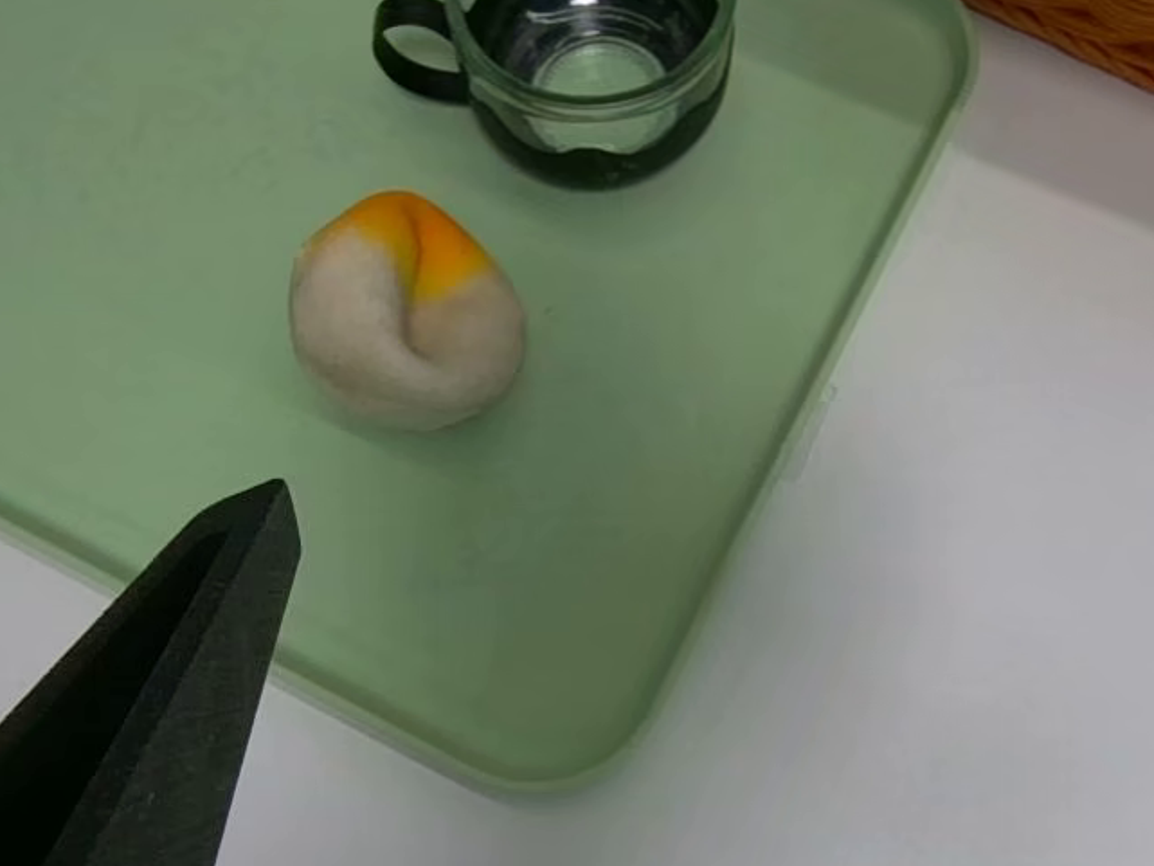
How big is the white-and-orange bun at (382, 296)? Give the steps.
True size ≈ 5.9 cm
Opposite edges: (322, 230), (484, 407)
Apparent size = sqrt((484 - 322)^2 + (407 - 230)^2) = 240 px
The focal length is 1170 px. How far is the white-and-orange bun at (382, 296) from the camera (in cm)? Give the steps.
Distance = focal length * true size / apparent size = 1170 * 5.9 / 240 = 28.8 cm
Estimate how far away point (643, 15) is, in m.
0.339
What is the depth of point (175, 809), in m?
0.089
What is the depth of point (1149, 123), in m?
0.347
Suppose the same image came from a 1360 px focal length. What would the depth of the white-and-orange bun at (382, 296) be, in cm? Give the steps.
Distance = focal length * true size / apparent size = 1360 * 5.9 / 240 = 33.4 cm
